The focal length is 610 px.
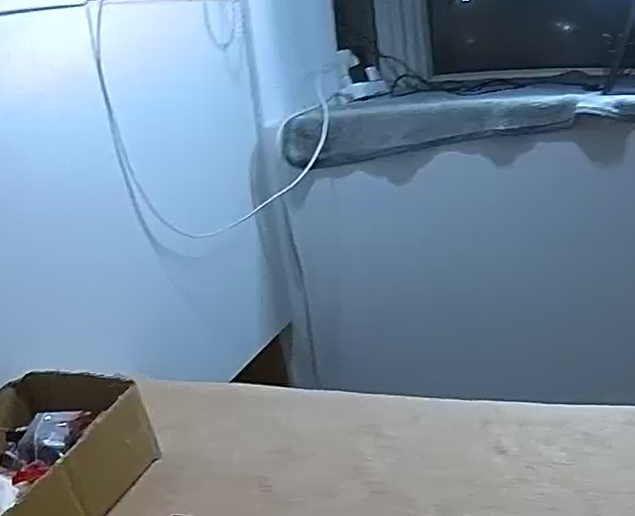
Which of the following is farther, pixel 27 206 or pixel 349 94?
pixel 349 94

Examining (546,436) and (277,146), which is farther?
(277,146)

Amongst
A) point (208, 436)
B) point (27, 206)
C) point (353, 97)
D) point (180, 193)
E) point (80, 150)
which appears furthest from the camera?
point (353, 97)

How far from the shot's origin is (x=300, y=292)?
0.980 meters

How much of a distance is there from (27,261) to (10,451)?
0.599ft

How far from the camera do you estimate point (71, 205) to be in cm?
60.6

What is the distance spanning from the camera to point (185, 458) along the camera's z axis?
0.448 meters

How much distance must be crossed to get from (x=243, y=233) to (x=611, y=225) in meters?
0.515

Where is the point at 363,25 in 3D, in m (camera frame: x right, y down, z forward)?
(0.088, -0.570, 1.425)

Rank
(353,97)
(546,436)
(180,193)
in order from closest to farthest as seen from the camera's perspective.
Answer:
1. (546,436)
2. (180,193)
3. (353,97)

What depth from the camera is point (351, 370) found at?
99.4cm

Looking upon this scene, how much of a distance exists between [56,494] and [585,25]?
148.4 centimetres

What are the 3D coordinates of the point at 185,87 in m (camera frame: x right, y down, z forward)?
(-0.179, -0.222, 0.769)

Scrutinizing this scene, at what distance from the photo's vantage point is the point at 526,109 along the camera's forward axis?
0.748 metres

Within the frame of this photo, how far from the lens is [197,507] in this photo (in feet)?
1.271

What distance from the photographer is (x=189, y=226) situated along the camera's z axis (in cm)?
78.2

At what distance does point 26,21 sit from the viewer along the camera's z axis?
0.533 m

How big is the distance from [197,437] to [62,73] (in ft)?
1.291

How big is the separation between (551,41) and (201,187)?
3.423 ft

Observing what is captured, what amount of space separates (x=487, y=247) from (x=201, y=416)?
48.6 centimetres

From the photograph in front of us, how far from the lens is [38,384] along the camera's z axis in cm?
50.9

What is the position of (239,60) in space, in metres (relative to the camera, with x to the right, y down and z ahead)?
(-0.125, -0.292, 0.874)
